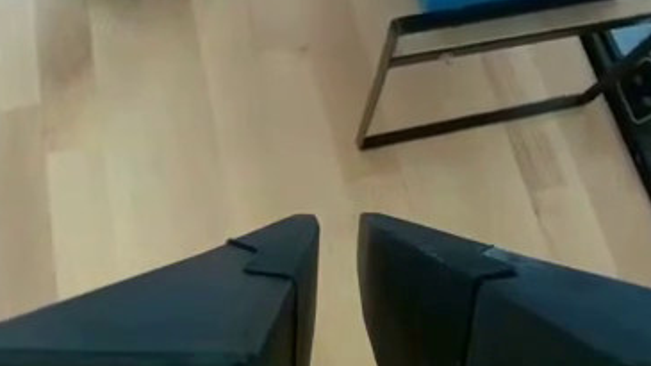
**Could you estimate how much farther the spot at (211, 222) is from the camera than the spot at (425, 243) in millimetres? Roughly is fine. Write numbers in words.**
Three hundred eighty-two millimetres

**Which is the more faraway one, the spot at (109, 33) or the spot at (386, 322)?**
The spot at (109, 33)

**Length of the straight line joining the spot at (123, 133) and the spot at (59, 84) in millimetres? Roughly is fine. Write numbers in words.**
Seventy-nine millimetres

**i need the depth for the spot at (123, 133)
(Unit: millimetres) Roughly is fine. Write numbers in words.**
Four hundred eighty-five millimetres

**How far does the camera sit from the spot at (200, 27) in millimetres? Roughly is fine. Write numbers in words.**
Five hundred twenty-three millimetres

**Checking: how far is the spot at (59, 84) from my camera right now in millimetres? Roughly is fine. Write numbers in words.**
Four hundred ninety-five millimetres

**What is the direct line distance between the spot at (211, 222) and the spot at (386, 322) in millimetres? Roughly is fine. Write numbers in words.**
Three hundred eighty-nine millimetres

